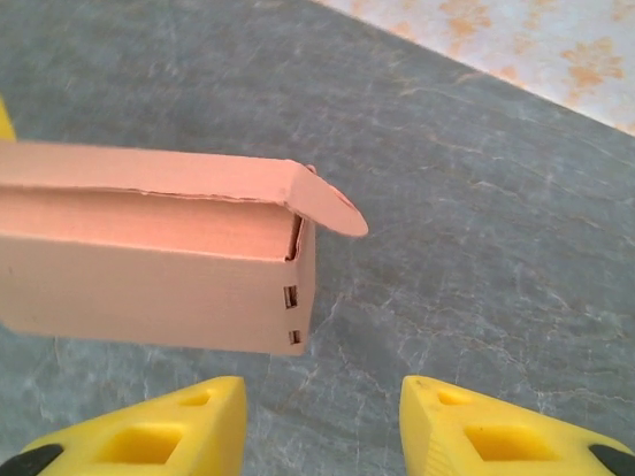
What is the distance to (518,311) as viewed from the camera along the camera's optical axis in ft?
1.06

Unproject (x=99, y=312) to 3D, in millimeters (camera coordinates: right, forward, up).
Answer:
(-94, 195, -32)

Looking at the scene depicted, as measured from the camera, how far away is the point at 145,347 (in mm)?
306

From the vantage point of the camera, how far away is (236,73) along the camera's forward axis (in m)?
0.48

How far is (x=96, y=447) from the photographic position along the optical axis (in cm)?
6.6

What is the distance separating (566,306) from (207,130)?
0.34m

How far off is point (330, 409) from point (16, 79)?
1.544 ft

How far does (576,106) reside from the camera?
462 millimetres

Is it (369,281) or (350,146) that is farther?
(350,146)

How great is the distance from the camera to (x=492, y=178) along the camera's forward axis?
397mm

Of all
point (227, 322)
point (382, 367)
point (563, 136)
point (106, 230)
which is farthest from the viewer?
point (563, 136)

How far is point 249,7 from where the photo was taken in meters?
0.56

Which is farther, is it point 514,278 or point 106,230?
point 514,278

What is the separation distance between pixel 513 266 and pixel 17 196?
32.0 cm

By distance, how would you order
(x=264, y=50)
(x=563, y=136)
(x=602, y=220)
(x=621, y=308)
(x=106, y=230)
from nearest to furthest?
(x=106, y=230) → (x=621, y=308) → (x=602, y=220) → (x=563, y=136) → (x=264, y=50)

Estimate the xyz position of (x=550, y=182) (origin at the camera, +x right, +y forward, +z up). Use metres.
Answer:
(0.207, 0.395, 0.050)

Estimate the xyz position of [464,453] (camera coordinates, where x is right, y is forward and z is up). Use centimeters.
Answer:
(2.1, 6.3, -3.0)

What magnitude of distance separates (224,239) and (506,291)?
255 mm

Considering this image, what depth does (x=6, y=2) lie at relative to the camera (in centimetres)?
56.7

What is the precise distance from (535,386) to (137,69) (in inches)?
18.98

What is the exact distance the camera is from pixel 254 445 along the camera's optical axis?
27.1 centimetres

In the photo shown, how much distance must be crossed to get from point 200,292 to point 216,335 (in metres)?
0.05

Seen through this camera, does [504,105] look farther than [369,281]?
Yes
